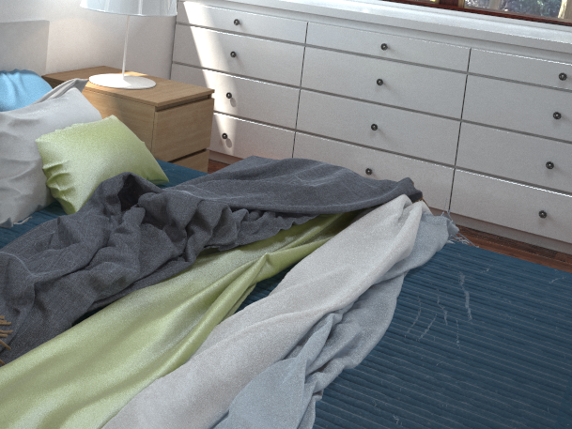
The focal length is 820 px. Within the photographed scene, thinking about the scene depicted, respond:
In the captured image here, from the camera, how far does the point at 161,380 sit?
1571mm

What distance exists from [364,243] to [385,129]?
4.75 ft

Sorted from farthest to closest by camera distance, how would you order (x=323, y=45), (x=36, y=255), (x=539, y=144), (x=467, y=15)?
(x=467, y=15), (x=323, y=45), (x=539, y=144), (x=36, y=255)

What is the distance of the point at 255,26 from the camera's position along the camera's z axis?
397 centimetres

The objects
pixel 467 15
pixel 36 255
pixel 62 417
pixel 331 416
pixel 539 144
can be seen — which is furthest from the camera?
pixel 467 15

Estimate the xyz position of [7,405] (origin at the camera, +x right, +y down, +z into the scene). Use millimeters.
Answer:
(-455, 304, 1427)

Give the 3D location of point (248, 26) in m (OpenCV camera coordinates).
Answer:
(-0.18, -0.91, 3.99)

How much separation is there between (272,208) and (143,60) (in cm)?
193

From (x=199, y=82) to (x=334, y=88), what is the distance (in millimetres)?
751

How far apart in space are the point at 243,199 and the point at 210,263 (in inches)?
12.8

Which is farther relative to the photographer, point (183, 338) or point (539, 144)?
point (539, 144)

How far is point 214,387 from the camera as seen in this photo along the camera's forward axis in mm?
1676

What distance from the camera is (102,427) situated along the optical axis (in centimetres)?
142

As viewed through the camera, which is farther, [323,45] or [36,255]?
[323,45]

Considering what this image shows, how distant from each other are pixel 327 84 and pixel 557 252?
1.22 m

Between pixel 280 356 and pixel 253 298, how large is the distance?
0.35 m

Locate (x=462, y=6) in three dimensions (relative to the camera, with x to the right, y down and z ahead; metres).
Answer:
(0.92, -1.07, 4.20)

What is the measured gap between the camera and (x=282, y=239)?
2.37m

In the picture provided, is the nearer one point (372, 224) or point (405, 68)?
point (372, 224)

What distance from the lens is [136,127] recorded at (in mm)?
3175

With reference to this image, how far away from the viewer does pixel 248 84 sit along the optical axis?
407 cm

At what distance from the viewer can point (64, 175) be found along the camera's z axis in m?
2.48

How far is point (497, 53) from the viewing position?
351 cm
